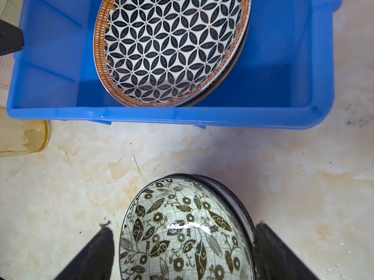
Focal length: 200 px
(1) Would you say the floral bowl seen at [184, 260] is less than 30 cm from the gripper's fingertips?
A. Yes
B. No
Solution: A
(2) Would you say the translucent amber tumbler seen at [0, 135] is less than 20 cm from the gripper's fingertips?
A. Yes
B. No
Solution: B
